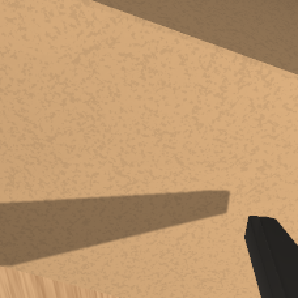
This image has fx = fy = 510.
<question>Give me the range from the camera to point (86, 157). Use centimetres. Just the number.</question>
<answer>11.3</answer>
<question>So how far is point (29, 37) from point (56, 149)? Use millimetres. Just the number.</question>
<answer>27</answer>
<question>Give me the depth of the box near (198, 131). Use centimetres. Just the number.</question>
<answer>10.9</answer>
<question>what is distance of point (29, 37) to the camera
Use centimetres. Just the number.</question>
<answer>9.7</answer>
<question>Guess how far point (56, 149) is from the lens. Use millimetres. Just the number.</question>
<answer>112</answer>
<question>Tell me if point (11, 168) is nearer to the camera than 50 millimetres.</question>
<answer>No</answer>
